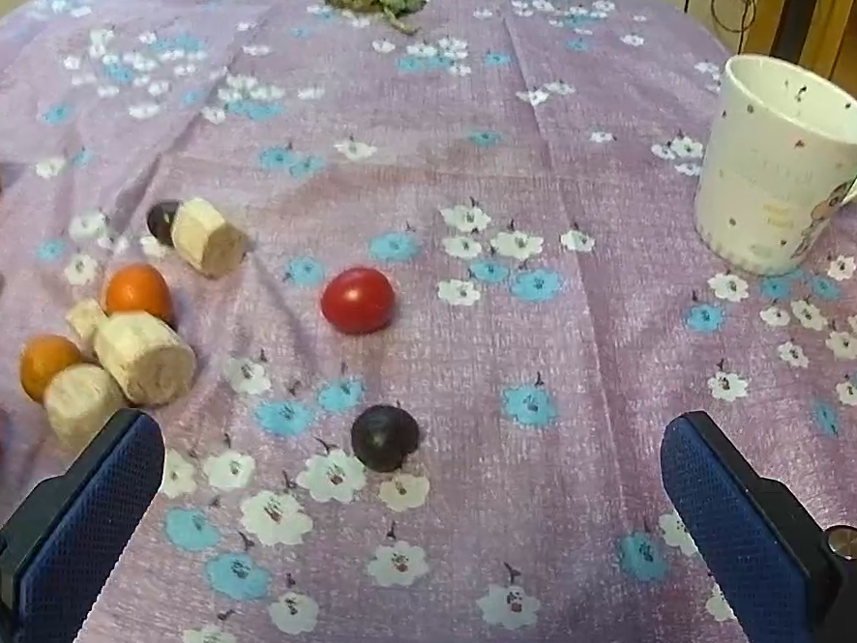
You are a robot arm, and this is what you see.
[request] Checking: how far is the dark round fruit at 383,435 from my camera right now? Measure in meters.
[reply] 0.21 m or so.
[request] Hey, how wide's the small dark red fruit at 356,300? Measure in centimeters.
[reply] My estimate is 3 cm.
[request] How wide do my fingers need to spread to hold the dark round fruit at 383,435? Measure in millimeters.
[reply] 24 mm
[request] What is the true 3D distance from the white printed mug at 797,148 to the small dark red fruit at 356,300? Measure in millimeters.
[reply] It's about 227 mm.
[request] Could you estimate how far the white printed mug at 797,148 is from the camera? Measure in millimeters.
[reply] Looks like 247 mm.
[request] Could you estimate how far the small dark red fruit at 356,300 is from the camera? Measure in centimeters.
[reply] 26 cm or so.
